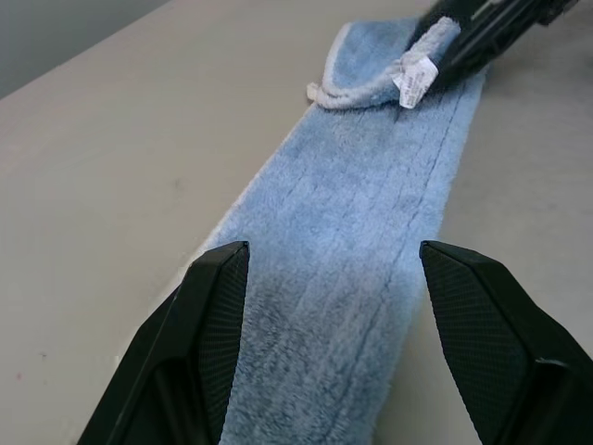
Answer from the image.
> At what distance from the camera does the white loop tag at x=414, y=81 appear?
In camera coordinates, the white loop tag at x=414, y=81 has a depth of 21.2 centimeters.
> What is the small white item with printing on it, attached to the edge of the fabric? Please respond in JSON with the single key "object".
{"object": "tag"}
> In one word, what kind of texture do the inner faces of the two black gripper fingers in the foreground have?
Ridged
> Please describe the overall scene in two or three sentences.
A light blue, fluffy towel lies in a long strip across a plain beige surface, with its far end folded over and a white tag showing there. Two black gripper fingers frame the towel in the foreground. Another dark device is at the folded end, near the top right of the photo.
